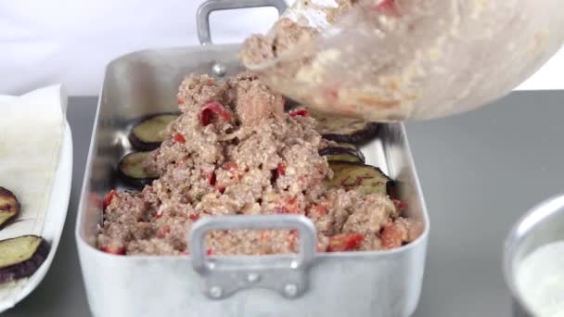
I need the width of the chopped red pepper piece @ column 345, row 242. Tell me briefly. Around 1.2 cm across.
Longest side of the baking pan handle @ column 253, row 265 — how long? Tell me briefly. Maybe 7.8 cm.
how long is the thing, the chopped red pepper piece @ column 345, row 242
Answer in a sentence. I'd say 2.6 cm.
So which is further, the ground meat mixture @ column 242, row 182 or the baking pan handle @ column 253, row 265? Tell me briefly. Probably the ground meat mixture.
